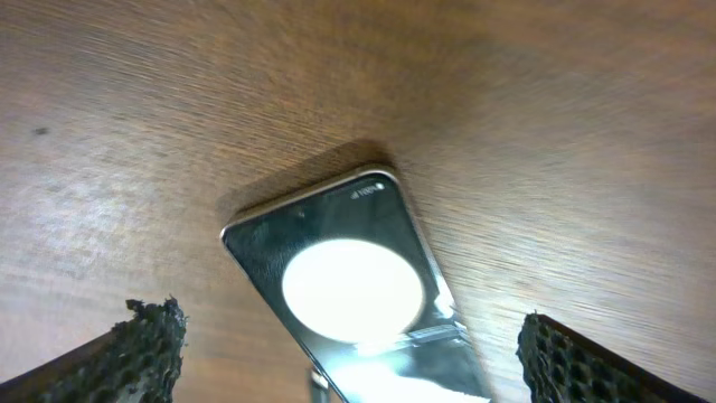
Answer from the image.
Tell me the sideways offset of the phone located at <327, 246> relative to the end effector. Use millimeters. Left 10 millimeters.
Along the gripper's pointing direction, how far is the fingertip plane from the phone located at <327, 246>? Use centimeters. Roughly 3.8 centimeters.
